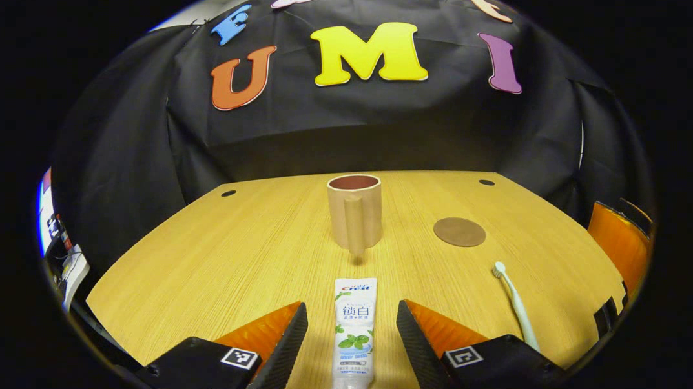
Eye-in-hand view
Q1. Check which of the coaster and the cup is farther from the camera.
A1. the coaster

Q2. Verify: width of the cup > 10cm?
A2. no

Q3. how far between the coaster at x=458, y=231 and the toothbrush at x=498, y=270
A3. 10.9cm

